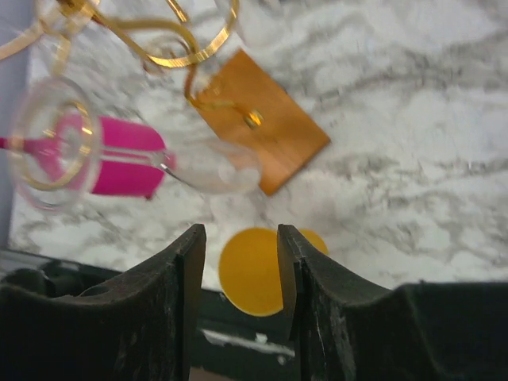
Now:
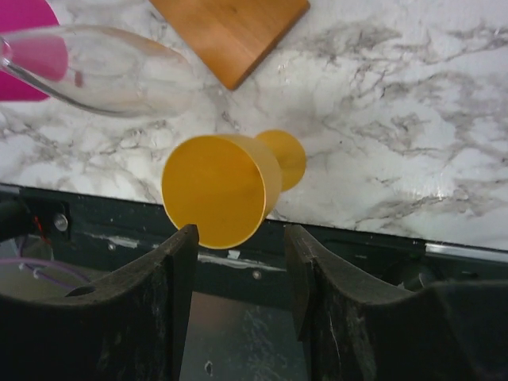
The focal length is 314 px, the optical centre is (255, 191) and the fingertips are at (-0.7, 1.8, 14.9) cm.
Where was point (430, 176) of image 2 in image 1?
[434, 273]
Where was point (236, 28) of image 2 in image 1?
[276, 153]
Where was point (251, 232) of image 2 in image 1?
[278, 308]
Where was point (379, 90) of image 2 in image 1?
[385, 201]
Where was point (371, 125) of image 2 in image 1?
[381, 229]
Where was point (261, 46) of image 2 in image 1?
[294, 165]
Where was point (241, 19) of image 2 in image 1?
[280, 147]
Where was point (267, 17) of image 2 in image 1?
[299, 147]
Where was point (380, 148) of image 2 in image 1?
[389, 248]
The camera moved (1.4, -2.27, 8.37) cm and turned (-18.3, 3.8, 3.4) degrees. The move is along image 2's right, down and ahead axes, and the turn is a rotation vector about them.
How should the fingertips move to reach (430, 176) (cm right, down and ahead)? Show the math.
In image 1: (434, 273)
Lens distortion: small
With the camera's turn undone = (434, 273) rotated by (18.3, -3.8, -3.4) degrees = (405, 160)
Parallax in x = 405 - 430 = -25 px
Pixels from centre = 405 - 255 = 150 px
Depth = (focal length * move right - pixels from centre * move ahead) / parallax = (314 * 1.4 - 150 * 8.37) / (-25) = (439.6 - 1255.5) / (-25) = -815.9 / (-25) = 32.6 cm
Right of the camera ~ 18.4 cm
Down from the camera ~ -1.6 cm
Offset = (right, down, depth) - fingertips = (18.4, -1.6, 32.6) - (-0.7, 1.8, 14.9) = (19.1, -3.4, 17.7) cm
Between the fingers? no
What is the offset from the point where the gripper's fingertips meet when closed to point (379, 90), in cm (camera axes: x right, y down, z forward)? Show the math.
In image 1: (385, 201)
Lens distortion: small
With the camera's turn undone = (385, 201) rotated by (18.3, -3.8, -3.4) degrees = (364, 92)
Parallax in x = 364 - 379 = -15 px
Pixels from centre = 364 - 255 = 109 px
Depth = (focal length * move right - pixels from centre * move ahead) / parallax = (314 * 1.4 - 109 * 8.37) / (-15) = (439.6 - 912.33) / (-15) = -472.73 / (-15) = 31.5 cm
Right of the camera ~ 12.5 cm
Down from the camera ~ -10.3 cm
Offset = (right, down, depth) - fingertips = (12.5, -10.3, 31.5) - (-0.7, 1.8, 14.9) = (13.2, -12.1, 16.6) cm
Between the fingers? no
